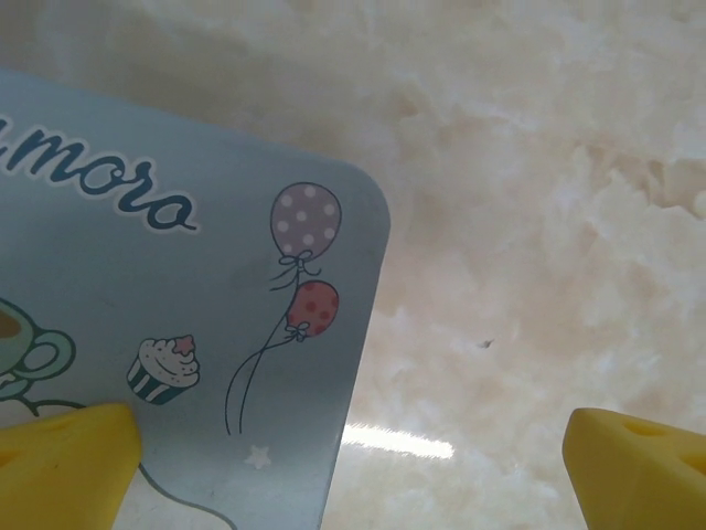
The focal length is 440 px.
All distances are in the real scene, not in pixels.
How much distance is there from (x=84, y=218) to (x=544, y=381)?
0.202 m

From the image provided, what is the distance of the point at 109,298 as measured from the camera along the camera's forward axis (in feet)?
0.287

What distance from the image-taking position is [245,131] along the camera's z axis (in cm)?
16.0

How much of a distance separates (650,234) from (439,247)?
11.4 cm

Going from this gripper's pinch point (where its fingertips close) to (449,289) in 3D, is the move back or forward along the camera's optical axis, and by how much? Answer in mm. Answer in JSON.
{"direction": "forward", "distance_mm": 95}

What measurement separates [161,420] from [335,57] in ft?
0.456

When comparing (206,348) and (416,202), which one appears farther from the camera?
(416,202)

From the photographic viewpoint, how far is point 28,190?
8.6 cm

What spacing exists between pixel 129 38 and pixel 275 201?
0.339 ft

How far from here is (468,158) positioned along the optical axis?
0.600ft

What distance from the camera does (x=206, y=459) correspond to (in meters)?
0.090

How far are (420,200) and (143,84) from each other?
4.40 inches

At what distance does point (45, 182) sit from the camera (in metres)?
0.087

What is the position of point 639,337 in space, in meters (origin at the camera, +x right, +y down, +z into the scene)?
(0.149, 0.035, 0.219)

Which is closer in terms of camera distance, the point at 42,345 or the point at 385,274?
the point at 42,345

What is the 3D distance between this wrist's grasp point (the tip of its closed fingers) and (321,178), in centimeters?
5.4

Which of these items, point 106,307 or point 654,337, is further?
point 654,337

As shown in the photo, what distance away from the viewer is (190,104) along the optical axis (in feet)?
0.506

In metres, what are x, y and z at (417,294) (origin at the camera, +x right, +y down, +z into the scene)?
(0.031, 0.011, 0.185)

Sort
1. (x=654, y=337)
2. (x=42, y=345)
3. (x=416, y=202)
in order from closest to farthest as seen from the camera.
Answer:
(x=42, y=345) < (x=416, y=202) < (x=654, y=337)

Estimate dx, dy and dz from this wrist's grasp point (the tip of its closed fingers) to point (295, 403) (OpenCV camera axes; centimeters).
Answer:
(-1.1, -0.6, -0.2)

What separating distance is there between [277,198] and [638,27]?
20.3 cm

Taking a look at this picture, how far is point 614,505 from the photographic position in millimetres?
78

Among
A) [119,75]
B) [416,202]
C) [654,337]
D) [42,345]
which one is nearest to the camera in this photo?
[42,345]

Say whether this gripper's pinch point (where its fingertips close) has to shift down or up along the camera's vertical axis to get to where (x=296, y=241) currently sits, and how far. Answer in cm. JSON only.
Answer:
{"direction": "up", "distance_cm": 4.0}

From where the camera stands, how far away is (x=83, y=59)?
0.144 metres

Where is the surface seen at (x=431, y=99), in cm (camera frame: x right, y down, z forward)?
(3.5, -6.9, 17.6)
